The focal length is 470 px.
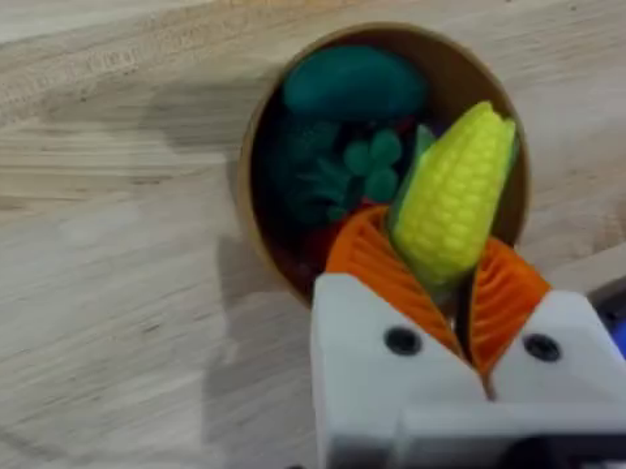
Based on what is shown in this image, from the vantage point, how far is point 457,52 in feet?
0.790

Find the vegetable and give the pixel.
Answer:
[455,196]

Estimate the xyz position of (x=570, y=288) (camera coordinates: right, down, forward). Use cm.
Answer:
(19.5, 4.1, 36.4)

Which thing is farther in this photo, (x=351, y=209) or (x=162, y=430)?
(x=162, y=430)

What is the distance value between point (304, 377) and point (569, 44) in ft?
1.052

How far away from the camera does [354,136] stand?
24.1 centimetres

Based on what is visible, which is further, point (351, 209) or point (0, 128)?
point (0, 128)

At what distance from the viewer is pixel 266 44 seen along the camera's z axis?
309 mm

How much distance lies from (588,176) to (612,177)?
2.2 centimetres

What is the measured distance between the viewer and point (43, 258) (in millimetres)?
268

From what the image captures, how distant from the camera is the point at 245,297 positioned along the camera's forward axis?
0.975 feet

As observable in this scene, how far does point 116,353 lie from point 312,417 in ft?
0.419

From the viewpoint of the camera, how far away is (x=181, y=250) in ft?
0.947

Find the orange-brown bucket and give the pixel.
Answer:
(251, 171)

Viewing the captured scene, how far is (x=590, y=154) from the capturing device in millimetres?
373

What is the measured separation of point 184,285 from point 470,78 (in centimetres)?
19.9

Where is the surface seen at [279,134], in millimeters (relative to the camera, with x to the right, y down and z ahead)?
(-17, -51, 241)

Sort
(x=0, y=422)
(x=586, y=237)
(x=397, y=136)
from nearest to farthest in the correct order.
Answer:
(x=397, y=136), (x=0, y=422), (x=586, y=237)

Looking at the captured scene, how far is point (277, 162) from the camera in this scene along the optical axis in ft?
0.803
